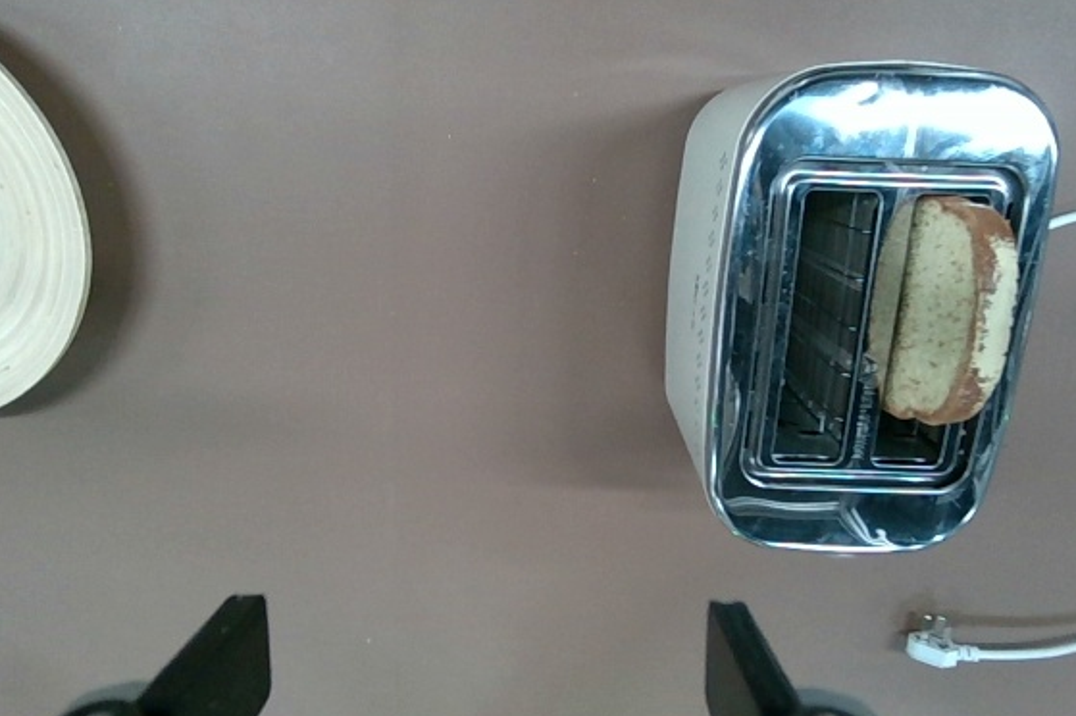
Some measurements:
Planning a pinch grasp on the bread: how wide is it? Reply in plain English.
The bread has a width of 0.049 m.
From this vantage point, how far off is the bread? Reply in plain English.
The bread has a depth from the camera of 0.331 m.
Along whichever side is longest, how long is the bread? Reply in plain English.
Measured along its longest side, the bread is about 0.102 m.
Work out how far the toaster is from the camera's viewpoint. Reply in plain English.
Along the camera's viewing axis, the toaster is 0.411 m out.
